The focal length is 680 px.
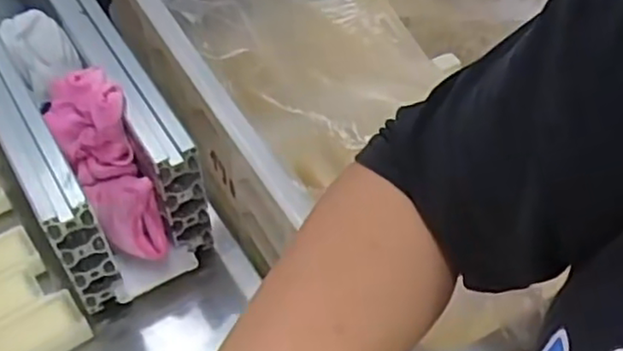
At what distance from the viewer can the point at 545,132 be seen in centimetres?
24.0

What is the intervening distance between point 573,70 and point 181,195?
0.31 m

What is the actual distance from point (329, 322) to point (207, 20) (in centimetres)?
45.4

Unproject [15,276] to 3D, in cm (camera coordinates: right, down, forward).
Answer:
(-21.3, 7.3, 50.5)

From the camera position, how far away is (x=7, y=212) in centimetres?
55.7

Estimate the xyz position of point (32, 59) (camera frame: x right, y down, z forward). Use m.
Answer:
(-0.201, -0.084, 0.509)

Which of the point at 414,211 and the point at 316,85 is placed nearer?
the point at 414,211

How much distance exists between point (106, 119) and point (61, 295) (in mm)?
134

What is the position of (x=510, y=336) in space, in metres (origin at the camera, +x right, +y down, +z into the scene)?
(0.106, 0.086, 0.352)

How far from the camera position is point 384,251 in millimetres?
302

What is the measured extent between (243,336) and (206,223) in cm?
23.0

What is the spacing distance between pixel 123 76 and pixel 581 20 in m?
0.34

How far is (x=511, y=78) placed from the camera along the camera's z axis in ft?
0.86

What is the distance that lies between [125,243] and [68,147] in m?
0.08

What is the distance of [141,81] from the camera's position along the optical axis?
0.48 meters

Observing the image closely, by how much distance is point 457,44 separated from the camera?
0.77m

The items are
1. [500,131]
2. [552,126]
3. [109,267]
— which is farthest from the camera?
[109,267]

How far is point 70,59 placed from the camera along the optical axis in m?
0.52

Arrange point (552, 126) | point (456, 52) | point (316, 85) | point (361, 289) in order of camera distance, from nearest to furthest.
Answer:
point (552, 126)
point (361, 289)
point (316, 85)
point (456, 52)

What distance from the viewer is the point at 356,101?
2.182 ft

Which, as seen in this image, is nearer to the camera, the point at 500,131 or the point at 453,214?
the point at 500,131

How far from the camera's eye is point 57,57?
51.4cm

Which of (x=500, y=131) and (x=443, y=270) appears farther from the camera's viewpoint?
(x=443, y=270)
